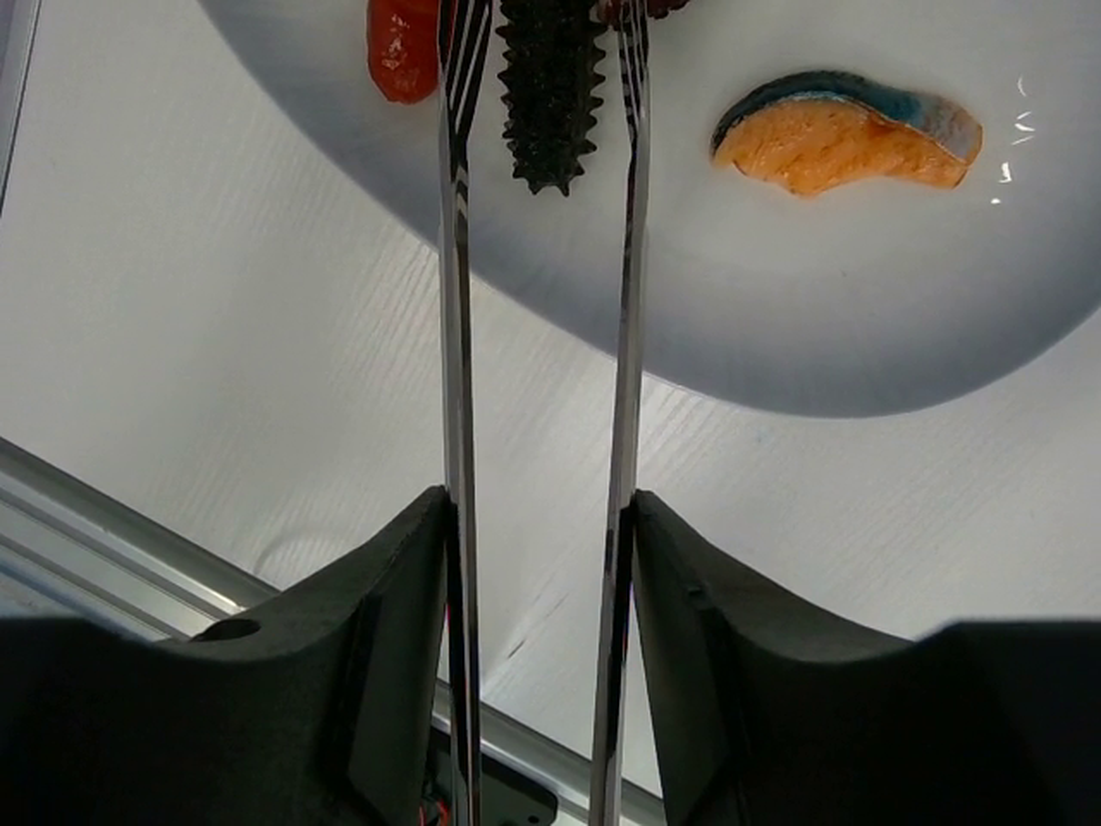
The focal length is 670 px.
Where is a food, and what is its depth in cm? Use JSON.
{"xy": [809, 133], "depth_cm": 20.2}
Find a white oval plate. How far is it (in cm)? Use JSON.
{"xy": [878, 296], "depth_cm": 22.4}
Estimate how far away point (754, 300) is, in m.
0.231
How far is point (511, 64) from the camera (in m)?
0.194
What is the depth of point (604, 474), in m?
0.279
